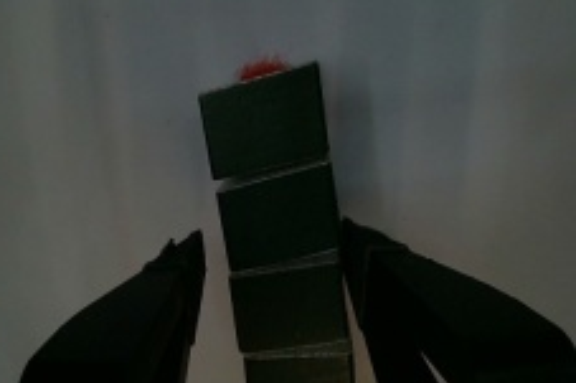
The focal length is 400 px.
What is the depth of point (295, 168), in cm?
11.8
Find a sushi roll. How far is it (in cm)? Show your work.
Location: (272, 155)
Endpoints: (206, 138), (324, 110)
Size in pixels = √((324 − 206)² + (138 − 110)²) = 121 px
Real size ≈ 3.6 cm
Depth = focal length × real size / size in pixels = 400 × 3.6 / 121 = 11.9 cm
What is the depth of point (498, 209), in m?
0.14
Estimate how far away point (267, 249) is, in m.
0.12
